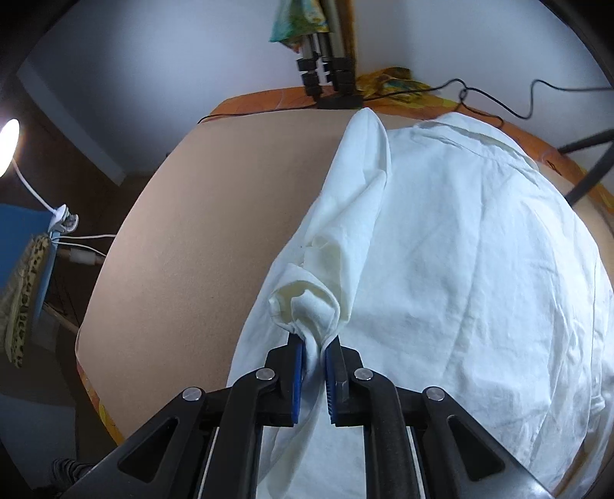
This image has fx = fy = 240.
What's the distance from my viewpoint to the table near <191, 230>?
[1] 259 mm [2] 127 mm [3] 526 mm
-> 1
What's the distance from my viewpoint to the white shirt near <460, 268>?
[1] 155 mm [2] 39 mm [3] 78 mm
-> 1
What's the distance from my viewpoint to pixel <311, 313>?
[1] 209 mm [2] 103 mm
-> 2
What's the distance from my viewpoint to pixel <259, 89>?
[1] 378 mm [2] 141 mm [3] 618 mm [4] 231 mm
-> 1
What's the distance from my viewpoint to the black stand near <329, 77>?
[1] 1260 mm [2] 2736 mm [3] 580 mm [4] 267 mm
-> 4
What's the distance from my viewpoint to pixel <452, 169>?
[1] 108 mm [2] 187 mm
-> 2
